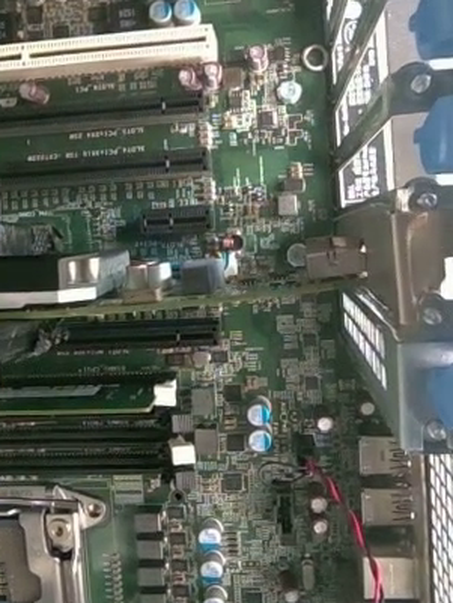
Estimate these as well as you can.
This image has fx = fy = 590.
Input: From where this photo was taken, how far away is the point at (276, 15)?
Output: The point at (276, 15) is at a depth of 204 millimeters.
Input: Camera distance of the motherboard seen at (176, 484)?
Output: The motherboard seen at (176, 484) is at a depth of 208 millimeters.
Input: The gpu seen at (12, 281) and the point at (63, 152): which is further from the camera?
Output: Checking the gpu seen at (12, 281) against the point at (63, 152), the farther from the camera turns out to be the point at (63, 152).
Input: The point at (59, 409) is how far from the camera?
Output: The camera sees the point at (59, 409) at a depth of 203 millimeters.
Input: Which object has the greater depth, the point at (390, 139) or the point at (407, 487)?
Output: Between the point at (390, 139) and the point at (407, 487), the one lying at greater depth is the point at (407, 487).
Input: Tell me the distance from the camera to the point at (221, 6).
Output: The depth of the point at (221, 6) is 205 millimeters.
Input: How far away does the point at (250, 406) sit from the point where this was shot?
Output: Measured from the camera, the point at (250, 406) is 216 millimeters away.
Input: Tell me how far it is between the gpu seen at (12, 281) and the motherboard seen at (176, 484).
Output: Going straight from the gpu seen at (12, 281) to the motherboard seen at (176, 484) covers 109 millimeters.
